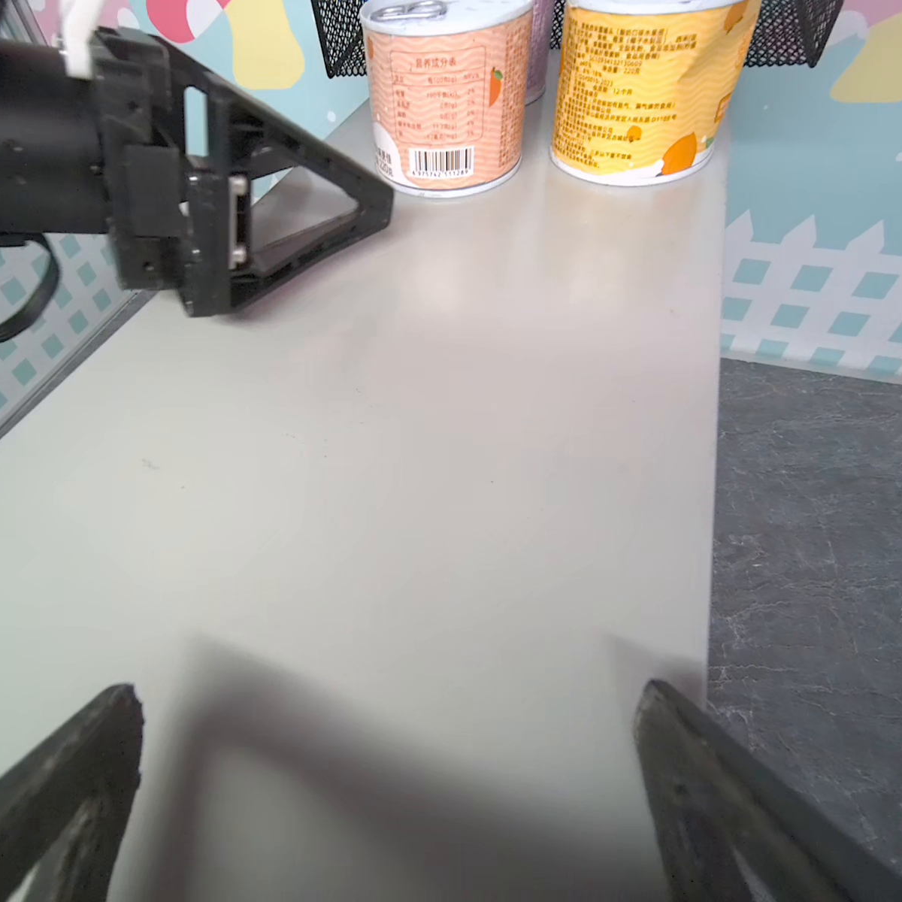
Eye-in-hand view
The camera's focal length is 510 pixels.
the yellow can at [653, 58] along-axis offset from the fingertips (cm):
17.2
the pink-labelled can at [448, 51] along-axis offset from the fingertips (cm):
17.8
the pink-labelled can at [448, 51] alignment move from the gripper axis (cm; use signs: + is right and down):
+2.6, -12.3
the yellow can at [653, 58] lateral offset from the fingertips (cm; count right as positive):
+10.5
